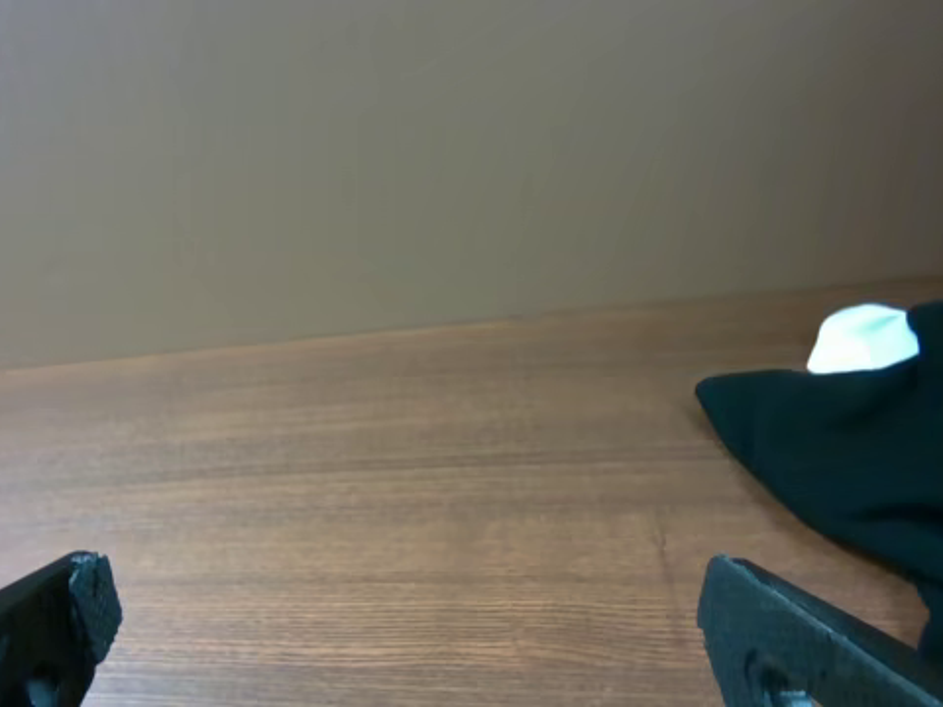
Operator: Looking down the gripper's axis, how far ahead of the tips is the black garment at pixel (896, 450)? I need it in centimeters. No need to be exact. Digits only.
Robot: 23
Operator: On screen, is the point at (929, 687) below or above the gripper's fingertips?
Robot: below
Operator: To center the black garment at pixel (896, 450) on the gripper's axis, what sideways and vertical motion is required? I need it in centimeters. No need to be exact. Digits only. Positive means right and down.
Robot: [27, 12]
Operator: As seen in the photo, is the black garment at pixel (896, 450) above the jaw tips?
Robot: yes
